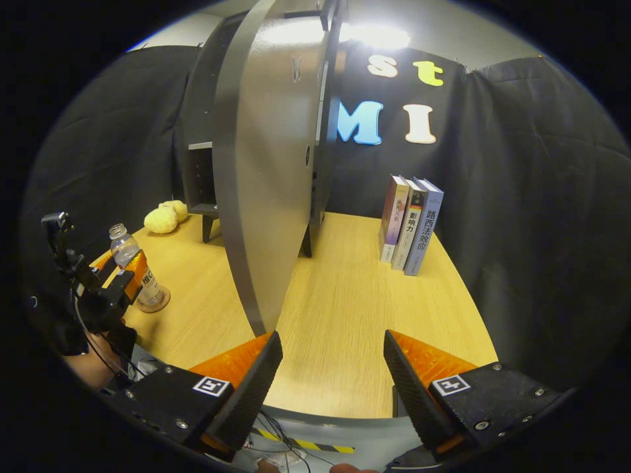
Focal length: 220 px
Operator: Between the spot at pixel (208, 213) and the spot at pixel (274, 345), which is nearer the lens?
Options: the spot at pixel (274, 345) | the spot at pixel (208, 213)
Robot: the spot at pixel (274, 345)
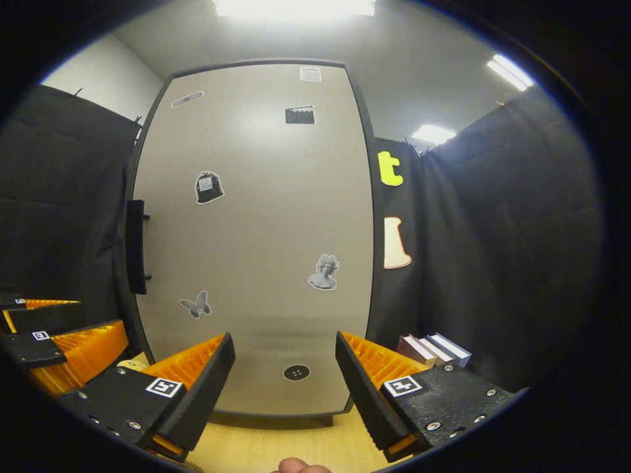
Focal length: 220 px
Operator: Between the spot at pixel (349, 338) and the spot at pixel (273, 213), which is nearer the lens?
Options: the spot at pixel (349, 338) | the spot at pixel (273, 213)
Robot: the spot at pixel (349, 338)
